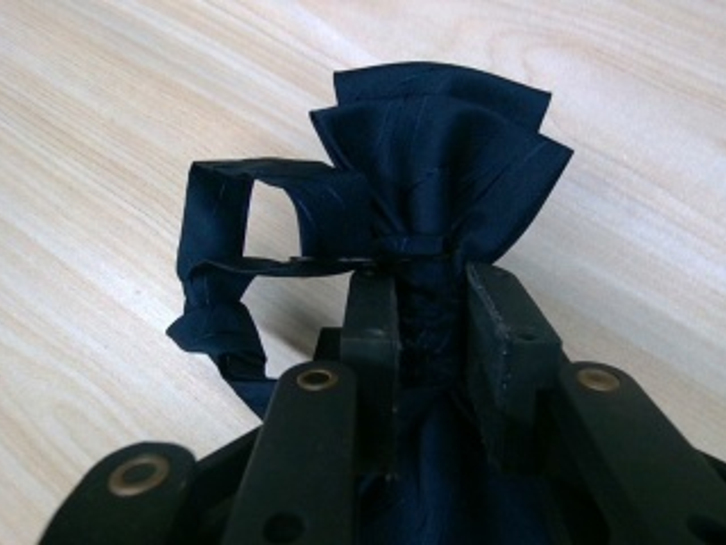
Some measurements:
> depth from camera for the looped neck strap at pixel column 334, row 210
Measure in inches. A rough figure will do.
Approximately 4 in.
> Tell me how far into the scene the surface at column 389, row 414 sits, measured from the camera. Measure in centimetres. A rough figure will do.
Somewhere near 8 cm.
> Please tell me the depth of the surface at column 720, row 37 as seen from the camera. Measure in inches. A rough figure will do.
I'd estimate 6 in.
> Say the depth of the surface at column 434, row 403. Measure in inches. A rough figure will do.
It's 4 in away.
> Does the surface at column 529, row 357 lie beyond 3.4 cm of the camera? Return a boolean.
true
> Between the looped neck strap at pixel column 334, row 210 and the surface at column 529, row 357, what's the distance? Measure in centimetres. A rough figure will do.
Roughly 5 cm in a straight line.
